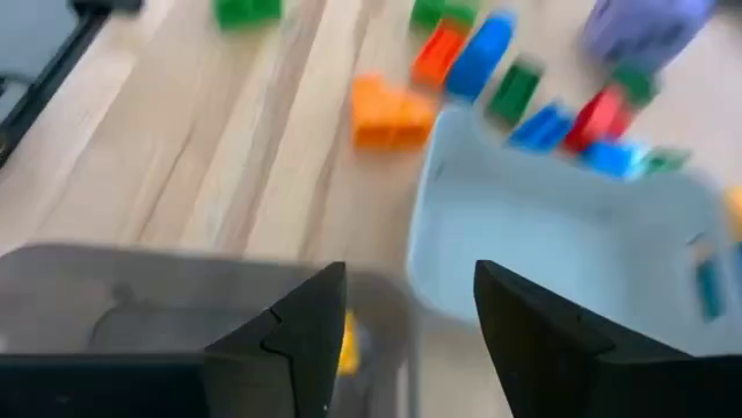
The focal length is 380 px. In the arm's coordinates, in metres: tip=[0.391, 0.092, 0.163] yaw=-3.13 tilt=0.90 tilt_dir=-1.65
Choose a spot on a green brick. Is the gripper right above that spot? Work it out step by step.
Green brick: at (514, 94)
Where the gripper would land: (361, 361)
Offset right in the picture ≈ 0.135 m
Offset up in the picture ≈ 0.226 m
Picture right, in the arm's axes = (cos(yaw), sin(yaw)) = (cos(-3.13), sin(-3.13)) = (-1.000, -0.012)
Picture up, in the arm's axes = (-sin(yaw), cos(yaw)) = (0.012, -1.000)
Move = offset right × picture right + offset up × picture up = 0.135 × (-1.000, -0.012) + 0.226 × (0.012, -1.000) = (-0.132, -0.228) m
Goal = tip + move = (0.391, 0.092) + (-0.132, -0.228) = (0.259, -0.136) m
Distance to move = √((-0.132)² + (-0.228)²) = 0.263 m
Lined up (within 0.02 m)? 0.263 ≥ 0.02, so no
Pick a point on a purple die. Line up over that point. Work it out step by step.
Purple die: at (640, 30)
Where the gripper would land: (361, 361)
Offset right in the picture ≈ 0.263 m
Offset up in the picture ≈ 0.296 m
Picture right, in the arm's axes = (cos(yaw), sin(yaw)) = (cos(-3.13), sin(-3.13)) = (-1.000, -0.012)
Picture up, in the arm's axes = (-sin(yaw), cos(yaw)) = (0.012, -1.000)
Move = offset right × picture right + offset up × picture up = 0.263 × (-1.000, -0.012) + 0.296 × (0.012, -1.000) = (-0.259, -0.299) m
Goal = tip + move = (0.391, 0.092) + (-0.259, -0.299) = (0.132, -0.207) m
Distance to move = √((-0.259)² + (-0.299)²) = 0.396 m
Lined up to begin with (within 0.02 m)? 0.396 ≥ 0.02, so no
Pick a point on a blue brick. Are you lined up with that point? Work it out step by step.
Blue brick: at (472, 69)
Where the gripper would land: (361, 361)
Offset right in the picture ≈ 0.090 m
Offset up in the picture ≈ 0.233 m
Picture right, in the arm's axes = (cos(yaw), sin(yaw)) = (cos(-3.13), sin(-3.13)) = (-1.000, -0.012)
Picture up, in the arm's axes = (-sin(yaw), cos(yaw)) = (0.012, -1.000)
Move = offset right × picture right + offset up × picture up = 0.090 × (-1.000, -0.012) + 0.233 × (0.012, -1.000) = (-0.087, -0.234) m
Goal = tip + move = (0.391, 0.092) + (-0.087, -0.234) = (0.304, -0.142) m
Distance to move = √((-0.087)² + (-0.234)²) = 0.250 m
Lined up (within 0.02 m)? 0.250 ≥ 0.02, so no
